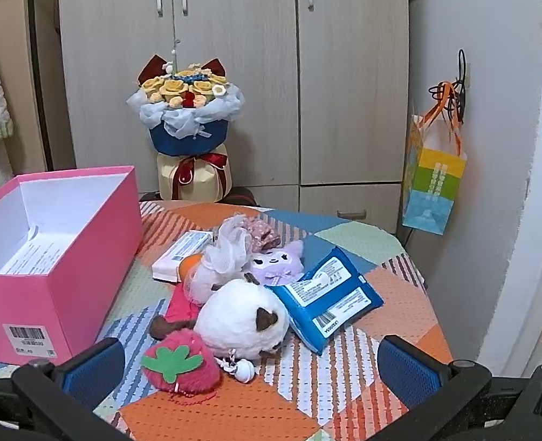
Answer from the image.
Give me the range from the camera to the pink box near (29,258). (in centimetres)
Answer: ~51.2 cm
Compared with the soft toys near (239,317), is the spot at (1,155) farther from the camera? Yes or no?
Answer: yes
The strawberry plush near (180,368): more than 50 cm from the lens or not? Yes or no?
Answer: no
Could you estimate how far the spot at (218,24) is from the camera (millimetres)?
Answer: ~1040 mm
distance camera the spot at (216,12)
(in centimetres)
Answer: ~102.5 cm
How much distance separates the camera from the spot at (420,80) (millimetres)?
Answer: ~1109 mm
